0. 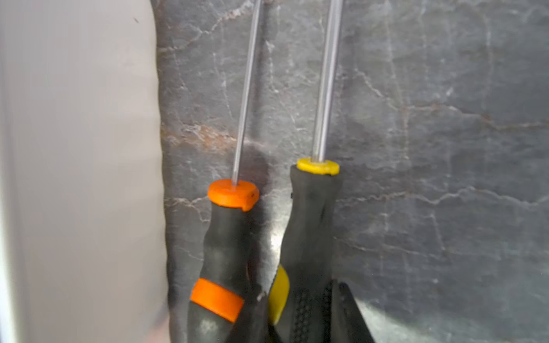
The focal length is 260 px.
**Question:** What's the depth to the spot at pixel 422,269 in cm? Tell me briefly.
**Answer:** 9.4cm from the camera.

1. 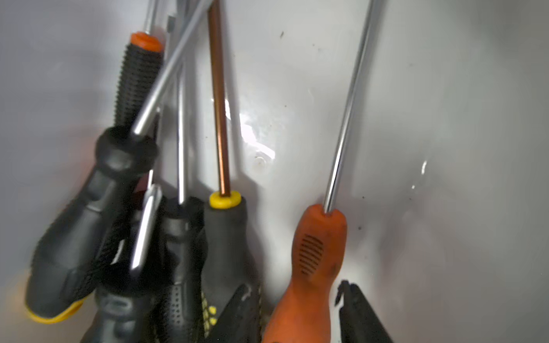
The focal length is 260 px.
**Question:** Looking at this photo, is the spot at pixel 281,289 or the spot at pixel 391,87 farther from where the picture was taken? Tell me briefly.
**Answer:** Farther: the spot at pixel 281,289

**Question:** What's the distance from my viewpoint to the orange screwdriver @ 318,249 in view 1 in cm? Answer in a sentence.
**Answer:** That's 10.8cm.

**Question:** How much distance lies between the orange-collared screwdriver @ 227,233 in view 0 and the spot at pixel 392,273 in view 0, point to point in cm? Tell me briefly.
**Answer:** ~6.4cm

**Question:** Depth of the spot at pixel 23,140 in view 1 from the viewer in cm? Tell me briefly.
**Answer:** 9.2cm from the camera.

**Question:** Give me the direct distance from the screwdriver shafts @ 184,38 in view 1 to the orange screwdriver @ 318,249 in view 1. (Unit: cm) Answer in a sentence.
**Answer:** My estimate is 9.0cm.

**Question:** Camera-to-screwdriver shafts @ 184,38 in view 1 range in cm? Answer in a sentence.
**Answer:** The depth is 9.4cm.

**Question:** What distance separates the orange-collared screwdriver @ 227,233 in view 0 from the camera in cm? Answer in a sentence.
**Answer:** The orange-collared screwdriver @ 227,233 in view 0 sits about 10.2cm away.

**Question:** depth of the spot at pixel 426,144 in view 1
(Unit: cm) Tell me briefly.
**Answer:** 10.2cm.

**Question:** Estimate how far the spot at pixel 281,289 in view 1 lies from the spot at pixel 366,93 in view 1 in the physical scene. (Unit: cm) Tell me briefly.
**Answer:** Looks like 10.1cm.

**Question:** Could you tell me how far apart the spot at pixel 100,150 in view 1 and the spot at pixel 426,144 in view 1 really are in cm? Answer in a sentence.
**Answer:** They're about 12.3cm apart.

